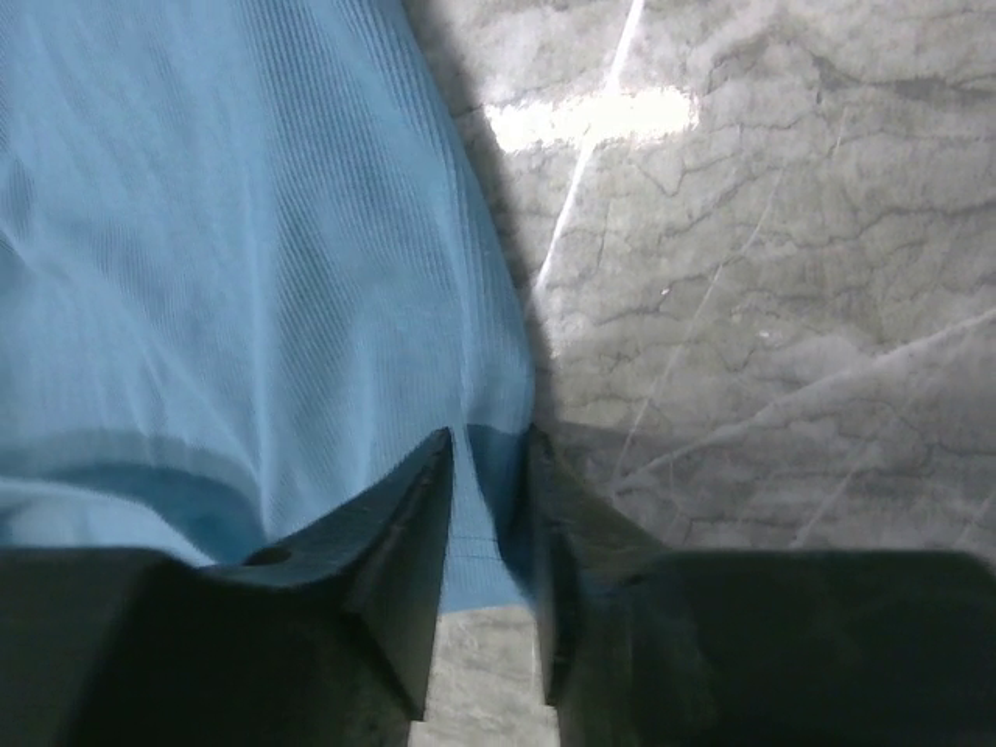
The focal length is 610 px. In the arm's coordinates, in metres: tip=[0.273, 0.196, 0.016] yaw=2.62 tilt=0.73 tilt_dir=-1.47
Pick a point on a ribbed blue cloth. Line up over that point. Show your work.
Ribbed blue cloth: pixel (257, 294)
Spot straight below the gripper: (488, 446)
Offset right in the image ≈ -0.076 m
Offset up in the image ≈ 0.031 m
Image right, in the arm's axes = (cos(yaw), sin(yaw)) = (cos(2.62), sin(2.62)) = (-0.867, 0.498)
Image up, in the arm's axes = (-sin(yaw), cos(yaw)) = (-0.498, -0.867)
Move = offset right × image right + offset up × image up = -0.076 × (-0.867, 0.498) + 0.031 × (-0.498, -0.867) = (0.050, -0.065) m
Goal = tip + move = (0.273, 0.196) + (0.050, -0.065) = (0.323, 0.131) m
Distance to move = √(0.050² + (-0.065)²) = 0.082 m
Lined up before moving (within 0.02 m)? 0.082 ≥ 0.02, so no
